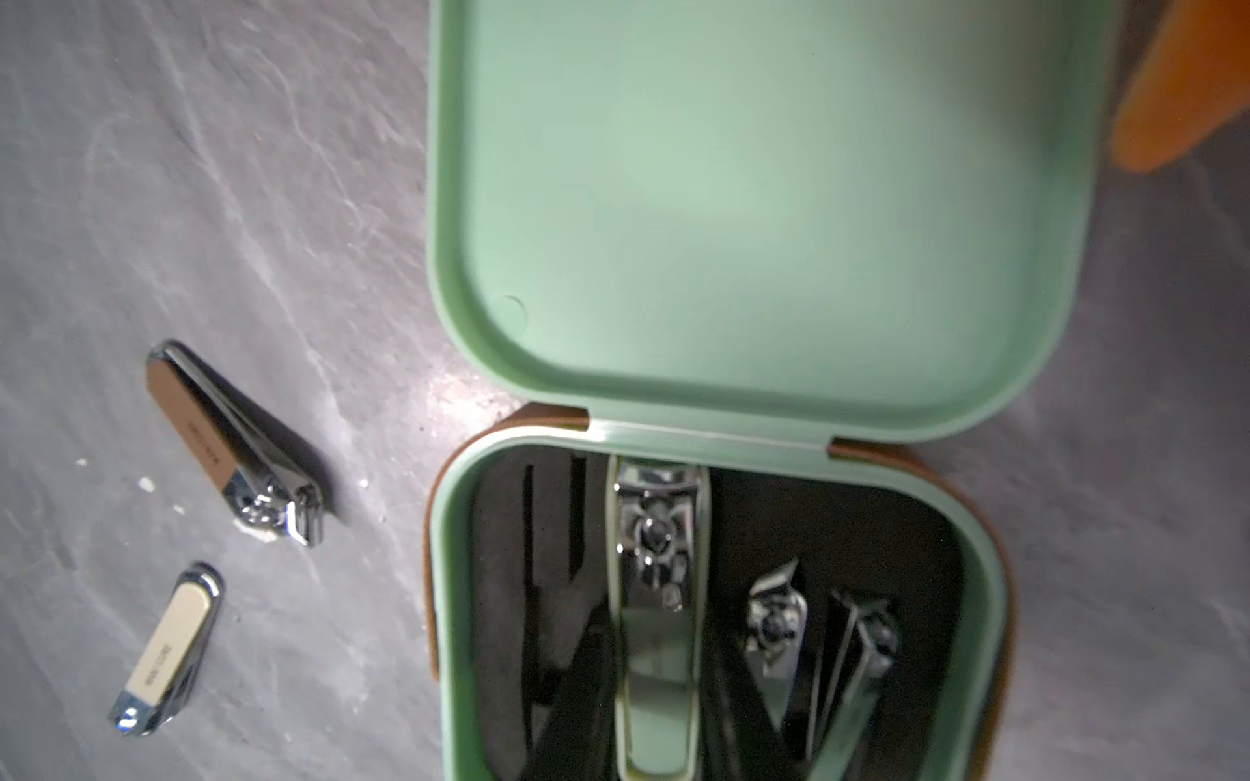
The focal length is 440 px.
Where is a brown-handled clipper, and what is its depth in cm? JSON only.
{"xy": [271, 494], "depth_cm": 10.3}
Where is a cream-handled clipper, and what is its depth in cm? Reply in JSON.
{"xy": [153, 695], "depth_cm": 12.7}
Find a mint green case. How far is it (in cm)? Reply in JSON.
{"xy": [762, 207], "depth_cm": 7.7}
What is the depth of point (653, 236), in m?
0.080
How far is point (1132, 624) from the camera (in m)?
0.091
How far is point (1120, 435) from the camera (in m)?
0.084
